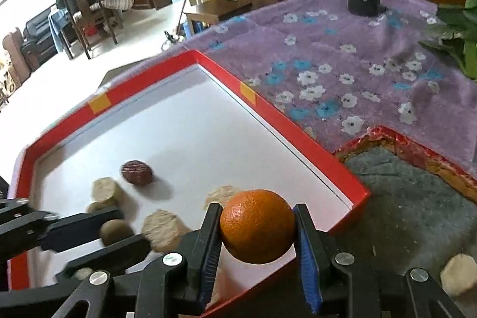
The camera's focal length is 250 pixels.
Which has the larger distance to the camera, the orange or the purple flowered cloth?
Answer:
The purple flowered cloth.
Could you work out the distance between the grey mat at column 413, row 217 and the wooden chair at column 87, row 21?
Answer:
320.3 centimetres.
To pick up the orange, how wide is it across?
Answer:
3.1 centimetres.
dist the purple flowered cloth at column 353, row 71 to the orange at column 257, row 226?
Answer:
23.4 centimetres.
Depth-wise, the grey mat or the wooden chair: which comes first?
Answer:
The grey mat.
